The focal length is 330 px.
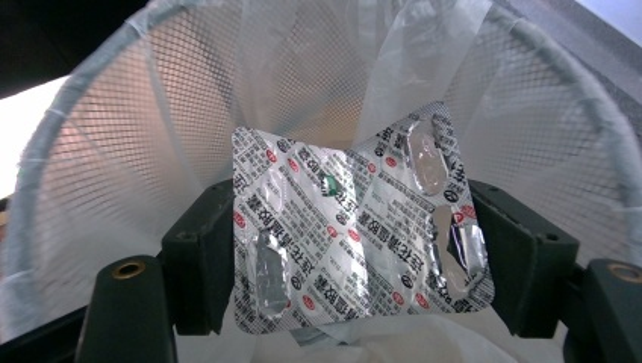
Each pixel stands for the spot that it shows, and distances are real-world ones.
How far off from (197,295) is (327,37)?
177 millimetres

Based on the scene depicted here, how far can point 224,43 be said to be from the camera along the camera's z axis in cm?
18.9

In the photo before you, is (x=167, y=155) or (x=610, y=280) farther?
(x=167, y=155)

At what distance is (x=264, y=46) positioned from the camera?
7.92 inches

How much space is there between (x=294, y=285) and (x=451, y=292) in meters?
0.039

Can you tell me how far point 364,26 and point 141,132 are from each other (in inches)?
5.44

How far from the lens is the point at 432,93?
19.6 centimetres

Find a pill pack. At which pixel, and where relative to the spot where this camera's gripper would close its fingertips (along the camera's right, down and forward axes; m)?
[356,242], offset (0.001, 0.008, -0.025)

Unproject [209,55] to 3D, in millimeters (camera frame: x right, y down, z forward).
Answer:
(-63, -73, 189)

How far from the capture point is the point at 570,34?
134.3 cm

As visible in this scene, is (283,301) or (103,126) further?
(103,126)

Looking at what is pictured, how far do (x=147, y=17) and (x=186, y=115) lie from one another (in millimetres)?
60

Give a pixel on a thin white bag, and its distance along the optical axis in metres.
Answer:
(303, 68), 0.226 metres

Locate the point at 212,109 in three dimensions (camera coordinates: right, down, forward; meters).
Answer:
(-0.071, -0.048, 0.217)

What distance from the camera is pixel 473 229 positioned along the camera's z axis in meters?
0.083

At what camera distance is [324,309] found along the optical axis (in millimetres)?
77

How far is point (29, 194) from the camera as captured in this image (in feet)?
0.397

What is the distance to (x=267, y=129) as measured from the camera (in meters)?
0.267

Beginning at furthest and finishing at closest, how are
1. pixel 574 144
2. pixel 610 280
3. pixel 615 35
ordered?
1. pixel 615 35
2. pixel 574 144
3. pixel 610 280
